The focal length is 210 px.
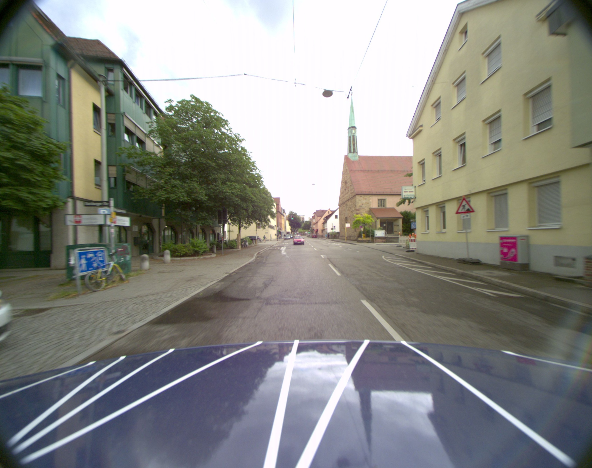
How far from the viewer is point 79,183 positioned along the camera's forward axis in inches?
423

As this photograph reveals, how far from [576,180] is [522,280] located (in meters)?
3.12

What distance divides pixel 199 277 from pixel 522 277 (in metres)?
11.7

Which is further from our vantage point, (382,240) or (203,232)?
(203,232)

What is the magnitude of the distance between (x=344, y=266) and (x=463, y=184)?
6705mm

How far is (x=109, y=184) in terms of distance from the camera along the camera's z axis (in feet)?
41.3

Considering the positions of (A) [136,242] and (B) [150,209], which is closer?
(A) [136,242]

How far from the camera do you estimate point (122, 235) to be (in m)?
14.8

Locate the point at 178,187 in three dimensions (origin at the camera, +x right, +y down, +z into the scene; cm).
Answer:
(-747, -310, 1310)

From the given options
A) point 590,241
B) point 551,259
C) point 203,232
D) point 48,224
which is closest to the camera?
point 590,241

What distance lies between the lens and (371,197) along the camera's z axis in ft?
131

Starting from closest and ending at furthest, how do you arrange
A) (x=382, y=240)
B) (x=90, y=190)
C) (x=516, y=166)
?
(x=516, y=166) < (x=90, y=190) < (x=382, y=240)

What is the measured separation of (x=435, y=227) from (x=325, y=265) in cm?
684

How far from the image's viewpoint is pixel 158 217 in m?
17.4

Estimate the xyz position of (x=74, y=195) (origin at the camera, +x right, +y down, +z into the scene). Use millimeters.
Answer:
(-11158, -2060, 10411)

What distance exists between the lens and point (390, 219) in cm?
3799

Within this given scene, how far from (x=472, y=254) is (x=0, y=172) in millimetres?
17519

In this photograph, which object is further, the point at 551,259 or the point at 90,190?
the point at 90,190

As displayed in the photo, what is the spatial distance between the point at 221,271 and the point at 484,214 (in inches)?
465

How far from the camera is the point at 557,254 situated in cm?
627

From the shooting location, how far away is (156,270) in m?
10.3

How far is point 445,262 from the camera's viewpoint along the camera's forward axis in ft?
34.3

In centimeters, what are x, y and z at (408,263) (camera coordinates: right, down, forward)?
(613, 150, 1140)
